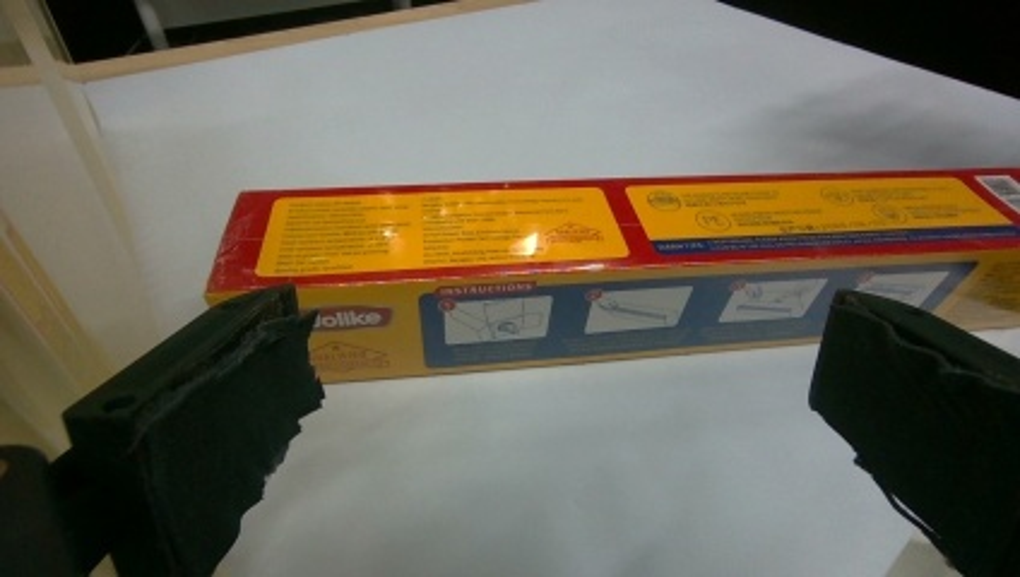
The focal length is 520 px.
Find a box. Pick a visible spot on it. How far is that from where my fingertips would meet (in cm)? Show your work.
Where the fingertips would meet: pixel (554, 323), depth ~ 11.4 cm
Box: pixel (626, 258), depth ~ 17.9 cm
Ahead = object depth - fingertip depth = 17.9 - 11.4 = 6.5 cm
Right of the fingertips ~ 3.0 cm
Down from the fingertips ~ -1.8 cm
Distance = sqrt(ahead**2 + right**2 + down**2) = sqrt(6.5**2 + 3.0**2 + (-1.8)**2) = 7.4 cm
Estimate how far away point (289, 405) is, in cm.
8.3
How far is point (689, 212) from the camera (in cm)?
19.8
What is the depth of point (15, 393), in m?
0.072
